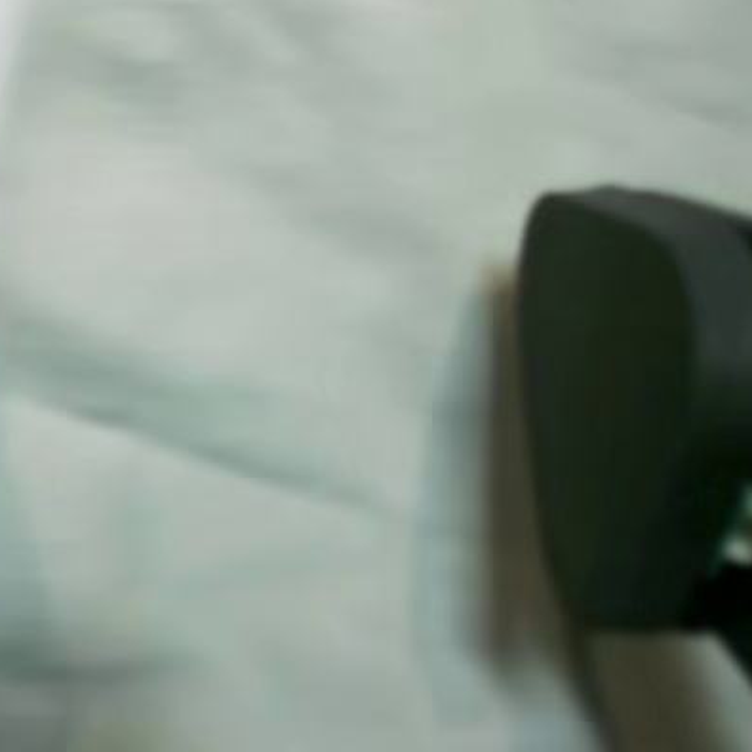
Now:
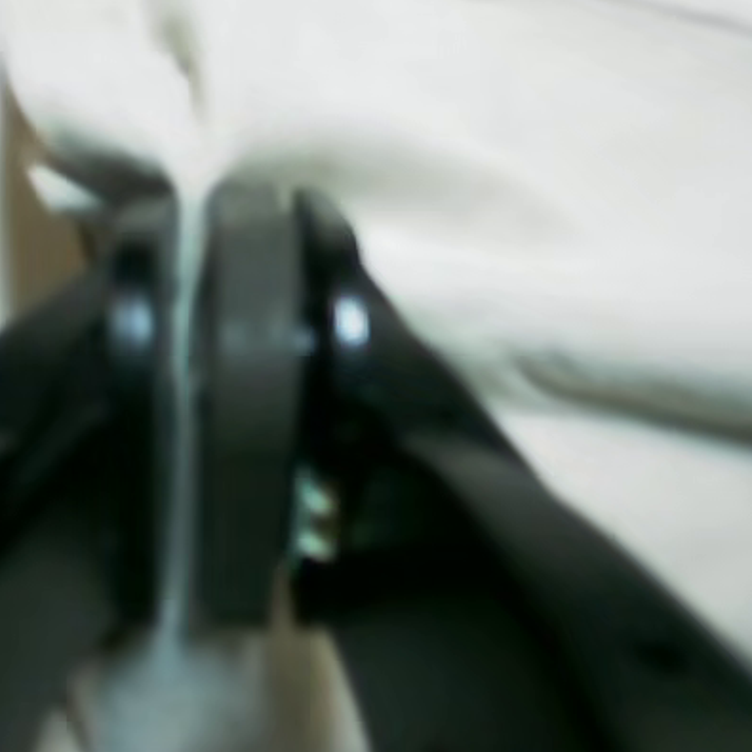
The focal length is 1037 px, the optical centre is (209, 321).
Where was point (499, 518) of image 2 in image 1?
on the gripper
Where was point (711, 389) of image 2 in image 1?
out of view
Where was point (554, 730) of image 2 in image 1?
on the gripper
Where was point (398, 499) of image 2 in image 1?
on the gripper
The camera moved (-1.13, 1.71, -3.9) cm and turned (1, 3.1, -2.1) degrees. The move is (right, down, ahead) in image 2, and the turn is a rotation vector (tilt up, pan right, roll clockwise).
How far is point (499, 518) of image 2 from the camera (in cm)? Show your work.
In image 1: it moves with the camera, so can't triangulate
Depth ~ 7.5 cm
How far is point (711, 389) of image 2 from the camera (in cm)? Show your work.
In image 1: out of view, so can't triangulate
Depth ~ 15.8 cm
